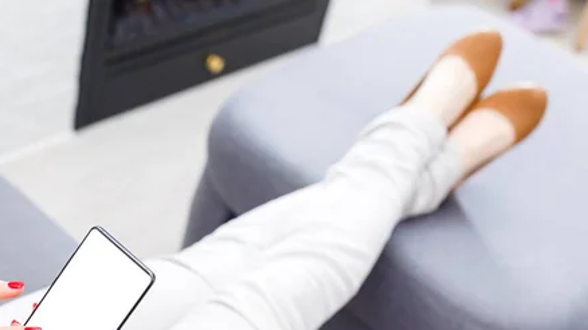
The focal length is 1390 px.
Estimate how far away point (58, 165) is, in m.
2.39
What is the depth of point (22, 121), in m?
2.35
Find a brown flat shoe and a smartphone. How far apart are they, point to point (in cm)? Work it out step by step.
Brown flat shoe: at (516, 113), depth ≈ 178.9 cm
Smartphone: at (75, 318), depth ≈ 130.6 cm
Difference across the image ≈ 58.2 cm
Depth difference = 178.9 - 130.6 = 48.3 cm
Distance = √(difference across the image² + depth difference²) = √(58.2² + 48.3²) = 75.6 cm
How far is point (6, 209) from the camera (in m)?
1.72
